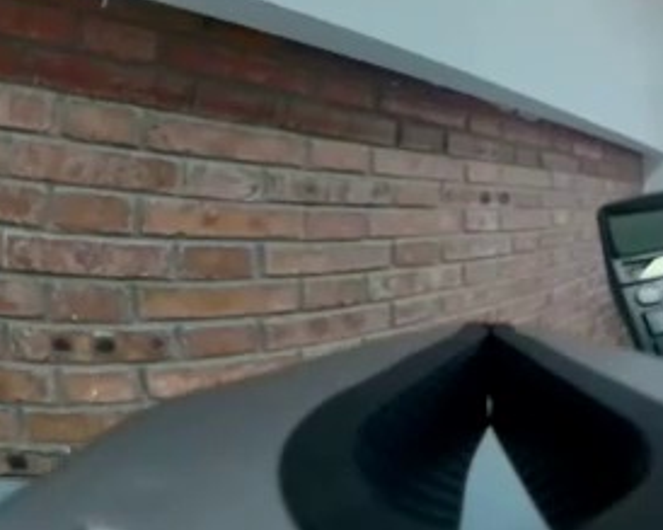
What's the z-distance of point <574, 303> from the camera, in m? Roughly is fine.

1.03 meters

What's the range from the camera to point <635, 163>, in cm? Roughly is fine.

116 centimeters

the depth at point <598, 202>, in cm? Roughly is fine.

104 centimeters

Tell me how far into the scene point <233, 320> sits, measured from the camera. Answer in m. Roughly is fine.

0.60 meters

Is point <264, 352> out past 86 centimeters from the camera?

No

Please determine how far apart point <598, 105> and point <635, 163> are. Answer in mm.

699 millimeters

